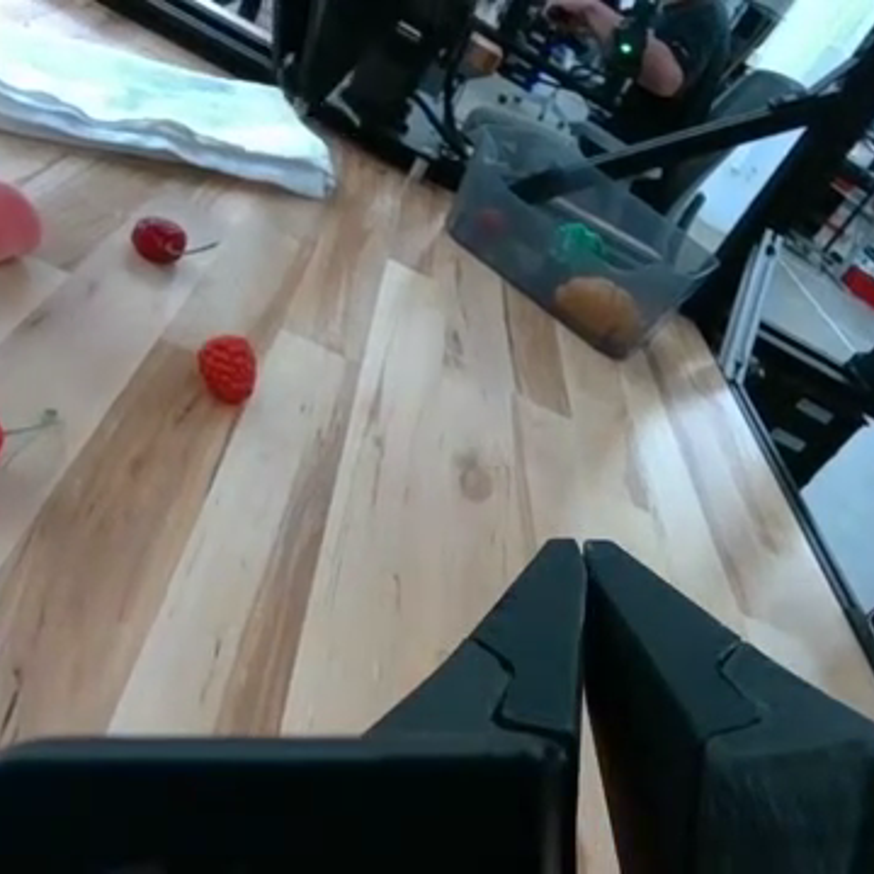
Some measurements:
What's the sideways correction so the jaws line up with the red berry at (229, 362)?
left: 13.1 centimeters
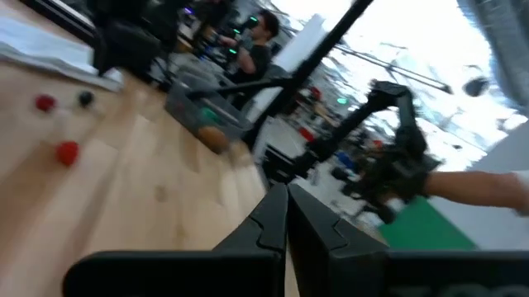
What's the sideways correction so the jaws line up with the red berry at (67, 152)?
left: 23.5 centimeters
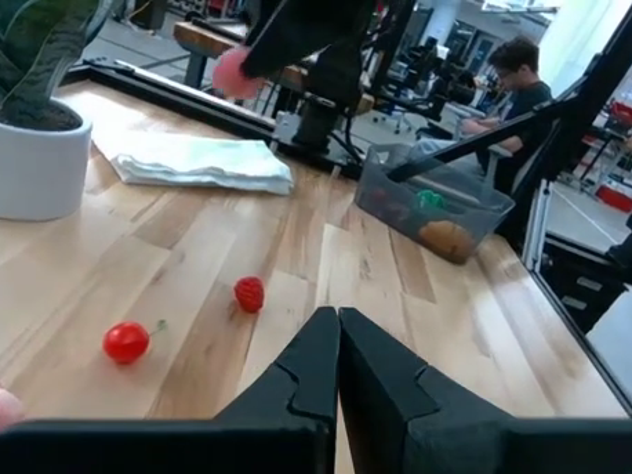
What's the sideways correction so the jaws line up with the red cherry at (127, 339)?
left: 11.4 centimeters
